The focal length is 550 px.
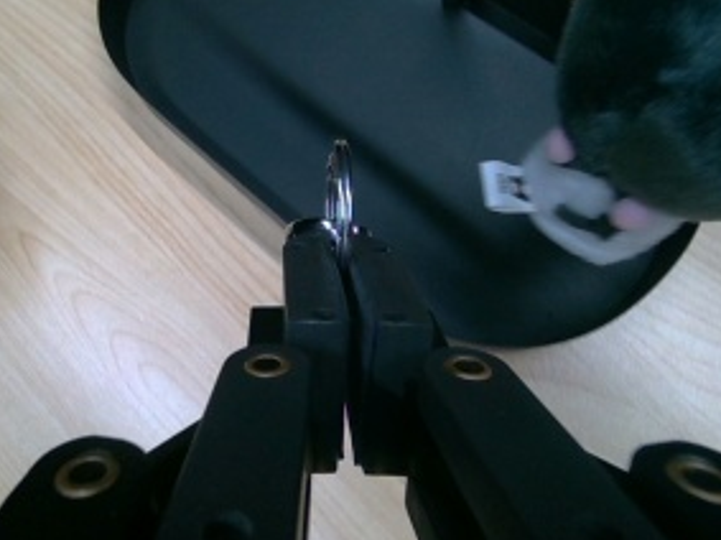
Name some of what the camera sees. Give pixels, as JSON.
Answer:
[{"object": "white tag", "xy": [505, 187]}, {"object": "small metal key ring", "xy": [337, 194]}]

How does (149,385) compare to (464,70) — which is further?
(464,70)

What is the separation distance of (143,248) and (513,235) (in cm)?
17.2

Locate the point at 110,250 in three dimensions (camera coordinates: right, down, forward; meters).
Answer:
(-0.124, -0.009, 0.260)

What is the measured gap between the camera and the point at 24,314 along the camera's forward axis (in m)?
0.254

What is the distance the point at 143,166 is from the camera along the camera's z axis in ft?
0.884

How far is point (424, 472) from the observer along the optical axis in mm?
76

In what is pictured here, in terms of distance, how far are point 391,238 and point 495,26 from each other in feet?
0.385

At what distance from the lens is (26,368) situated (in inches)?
9.77

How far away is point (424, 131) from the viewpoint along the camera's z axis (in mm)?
265

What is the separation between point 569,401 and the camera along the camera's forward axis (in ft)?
0.783

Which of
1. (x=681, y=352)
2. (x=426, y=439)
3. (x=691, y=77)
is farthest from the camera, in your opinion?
(x=681, y=352)

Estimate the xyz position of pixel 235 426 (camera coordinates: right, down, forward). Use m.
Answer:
(-0.014, 0.018, 0.061)

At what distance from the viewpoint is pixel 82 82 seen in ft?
0.926

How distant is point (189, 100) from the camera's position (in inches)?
10.81

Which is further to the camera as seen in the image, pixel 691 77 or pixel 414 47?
pixel 414 47

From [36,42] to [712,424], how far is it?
0.375 metres

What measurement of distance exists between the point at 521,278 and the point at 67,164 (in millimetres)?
231
